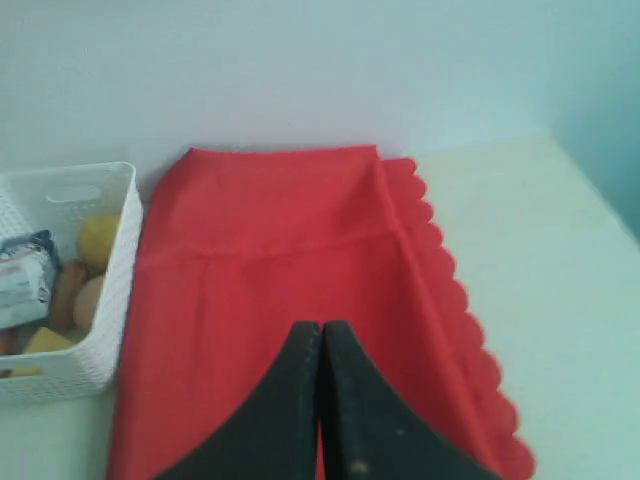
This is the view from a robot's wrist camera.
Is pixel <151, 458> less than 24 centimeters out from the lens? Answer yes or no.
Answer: no
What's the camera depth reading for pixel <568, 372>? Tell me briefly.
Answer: 43.1 centimeters from the camera.
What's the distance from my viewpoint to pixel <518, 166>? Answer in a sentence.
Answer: The camera is 60.9 centimeters from pixel <518, 166>.
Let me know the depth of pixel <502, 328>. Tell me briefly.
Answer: Looks like 46.1 centimeters.
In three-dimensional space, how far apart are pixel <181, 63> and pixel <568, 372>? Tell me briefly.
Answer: Around 44.7 centimeters.
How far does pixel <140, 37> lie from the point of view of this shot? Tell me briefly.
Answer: 44.3 centimeters, roughly.
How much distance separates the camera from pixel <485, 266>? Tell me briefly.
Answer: Depth: 50.9 centimeters.
